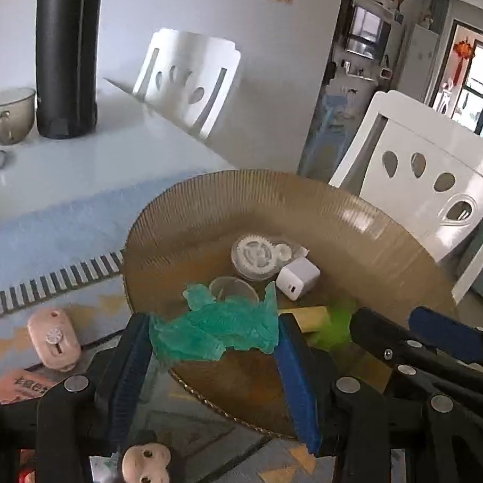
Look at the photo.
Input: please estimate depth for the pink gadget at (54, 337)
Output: About 22 cm
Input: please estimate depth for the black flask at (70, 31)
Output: About 38 cm
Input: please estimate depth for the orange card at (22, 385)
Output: About 17 cm
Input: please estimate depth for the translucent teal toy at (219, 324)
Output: About 11 cm
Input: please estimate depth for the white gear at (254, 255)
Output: About 31 cm
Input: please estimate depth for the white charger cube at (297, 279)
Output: About 28 cm
